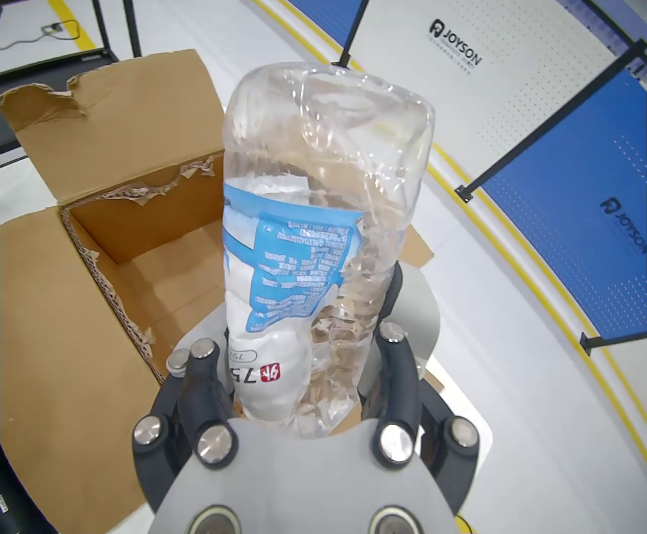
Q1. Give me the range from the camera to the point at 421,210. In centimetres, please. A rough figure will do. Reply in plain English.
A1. From the lens, the point at 421,210 is about 167 centimetres away.

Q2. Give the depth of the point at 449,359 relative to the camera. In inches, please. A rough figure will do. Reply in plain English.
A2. The range from the camera to the point at 449,359 is 49 inches.

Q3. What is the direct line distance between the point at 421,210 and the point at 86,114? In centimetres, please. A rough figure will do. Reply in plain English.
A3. A string stretched from the point at 421,210 to the point at 86,114 would measure 172 centimetres.

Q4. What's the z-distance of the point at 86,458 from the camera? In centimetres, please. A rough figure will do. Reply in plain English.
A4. The z-distance from the camera to the point at 86,458 is 17 centimetres.

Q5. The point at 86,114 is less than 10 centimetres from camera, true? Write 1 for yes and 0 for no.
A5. 0

